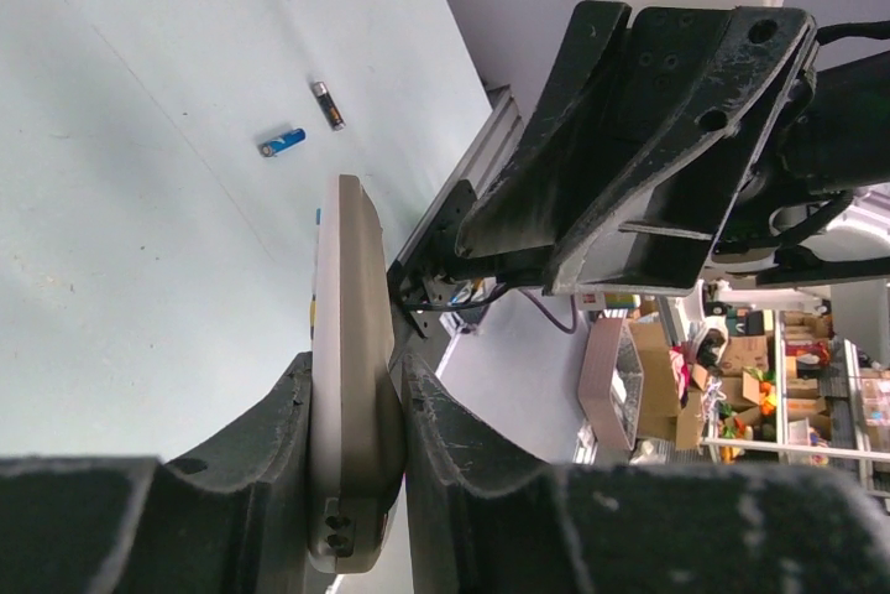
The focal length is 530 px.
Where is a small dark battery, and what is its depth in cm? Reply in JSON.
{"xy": [324, 98], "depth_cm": 45.6}
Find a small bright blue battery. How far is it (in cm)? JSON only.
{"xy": [279, 142], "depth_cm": 41.1}
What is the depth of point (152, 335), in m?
0.33
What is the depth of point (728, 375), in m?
3.83
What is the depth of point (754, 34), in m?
0.18
